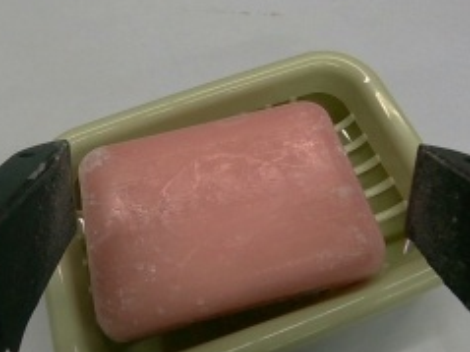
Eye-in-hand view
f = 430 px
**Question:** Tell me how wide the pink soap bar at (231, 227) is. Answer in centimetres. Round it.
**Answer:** 5 centimetres

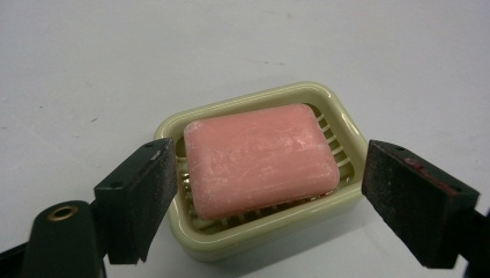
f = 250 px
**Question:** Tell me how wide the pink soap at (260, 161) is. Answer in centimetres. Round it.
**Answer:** 5 centimetres

